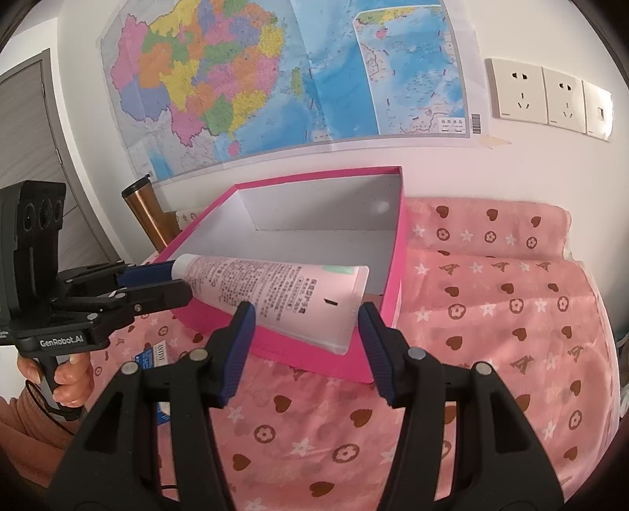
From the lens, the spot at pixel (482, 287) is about 23.3 cm away.
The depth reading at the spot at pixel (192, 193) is 57.3 cm.
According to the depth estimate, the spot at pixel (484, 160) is 25.2 cm from the camera.
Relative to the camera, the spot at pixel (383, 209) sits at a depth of 34.0 cm.
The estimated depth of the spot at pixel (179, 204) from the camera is 62.7 cm.
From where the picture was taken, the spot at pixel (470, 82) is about 19.9 cm away.
